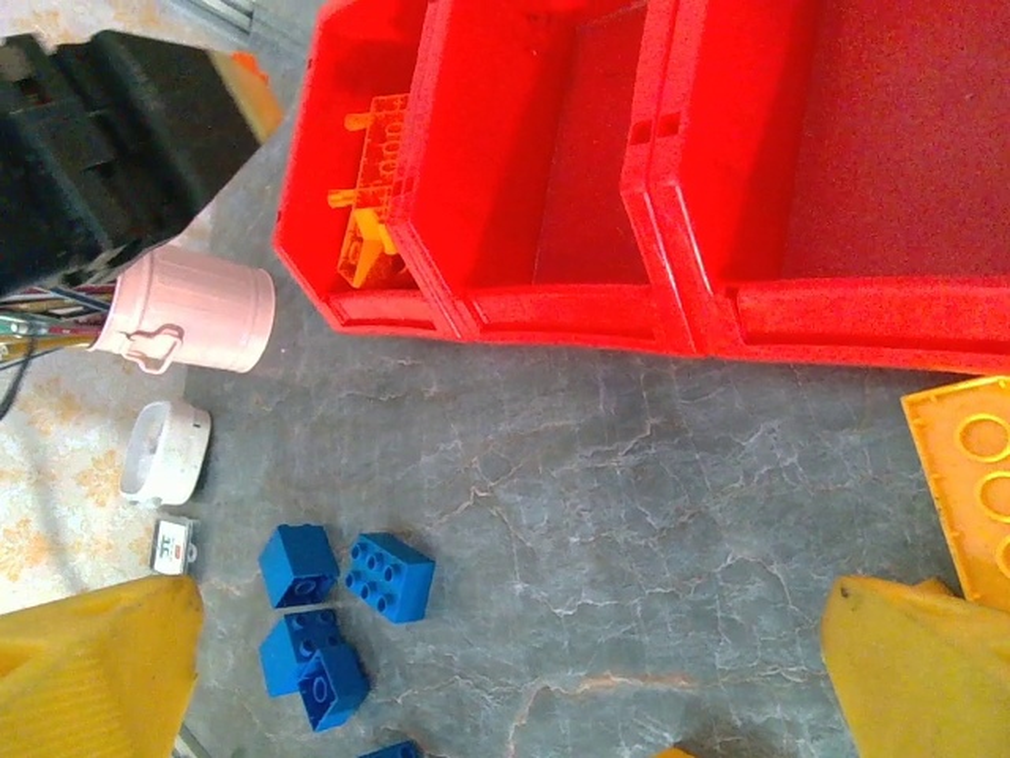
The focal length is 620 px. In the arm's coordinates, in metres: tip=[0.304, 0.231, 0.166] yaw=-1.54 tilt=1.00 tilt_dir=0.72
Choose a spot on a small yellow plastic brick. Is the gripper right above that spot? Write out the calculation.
Small yellow plastic brick: at (958, 422)
Spot straight below the gripper: (838, 568)
Error right in the image ~ 0.040 m
Error up in the image ~ 0.041 m
Image right, in the arm's axes = (cos(yaw), sin(yaw)) = (cos(-1.54), sin(-1.54)) = (0.031, -1.000)
Image up, in the arm's axes = (-sin(yaw), cos(yaw)) = (1.000, 0.031)
Move = error right * image right + error up * image up = 0.040 * (0.031, -1.000) + 0.041 * (1.000, 0.031) = (0.042, -0.039) m
Target = tip + move = (0.304, 0.231) + (0.042, -0.039) = (0.346, 0.192) m
Distance to move = sqrt(0.042**2 + (-0.039)**2) = 0.057 m
Lined up (within 0.02 m)? 0.057 >= 0.02, so no
